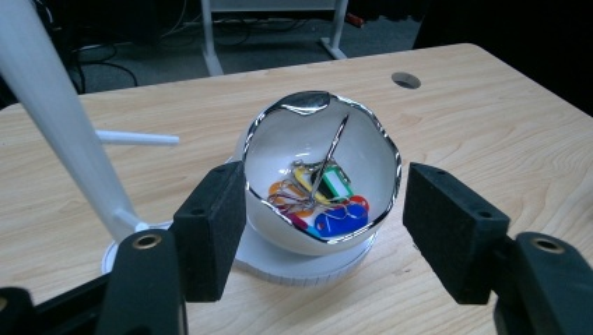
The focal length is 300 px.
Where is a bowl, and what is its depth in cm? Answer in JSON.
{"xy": [318, 152], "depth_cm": 29.9}
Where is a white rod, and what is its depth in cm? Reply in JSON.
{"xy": [31, 67], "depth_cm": 12.5}
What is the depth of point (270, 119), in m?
0.238
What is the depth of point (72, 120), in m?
0.144
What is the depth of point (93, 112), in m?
0.365
